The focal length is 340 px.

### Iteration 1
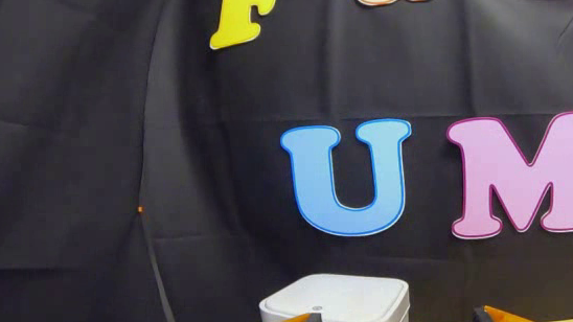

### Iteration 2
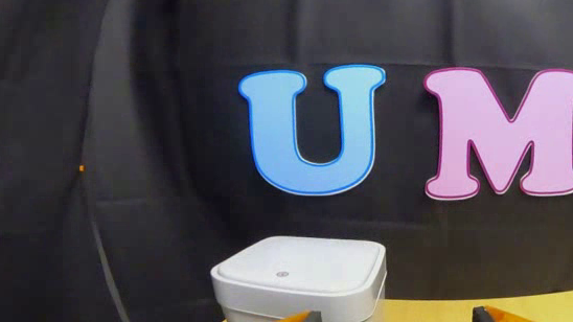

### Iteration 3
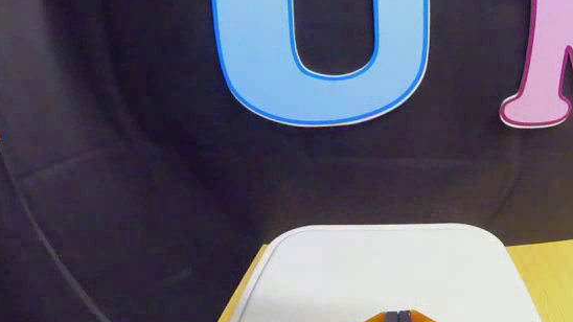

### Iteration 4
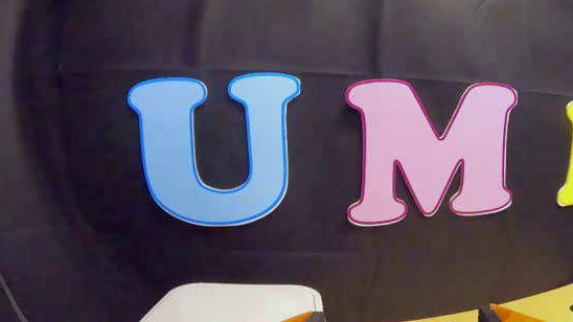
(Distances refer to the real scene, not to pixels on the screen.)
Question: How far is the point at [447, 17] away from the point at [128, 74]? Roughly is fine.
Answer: about 26 in

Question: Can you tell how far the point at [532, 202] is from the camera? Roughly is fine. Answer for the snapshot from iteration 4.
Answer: about 24 in

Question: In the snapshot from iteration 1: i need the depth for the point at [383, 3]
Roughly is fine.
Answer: about 29 in

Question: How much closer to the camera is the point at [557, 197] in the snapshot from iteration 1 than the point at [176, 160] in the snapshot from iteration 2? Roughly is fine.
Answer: 14 in

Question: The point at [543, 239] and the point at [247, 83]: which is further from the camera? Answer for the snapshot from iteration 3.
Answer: the point at [543, 239]

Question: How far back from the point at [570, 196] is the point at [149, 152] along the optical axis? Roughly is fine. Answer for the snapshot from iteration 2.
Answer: about 14 in

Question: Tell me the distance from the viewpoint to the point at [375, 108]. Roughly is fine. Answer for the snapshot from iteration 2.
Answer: about 27 in

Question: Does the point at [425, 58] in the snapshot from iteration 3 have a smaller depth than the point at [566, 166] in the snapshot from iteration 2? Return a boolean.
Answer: true

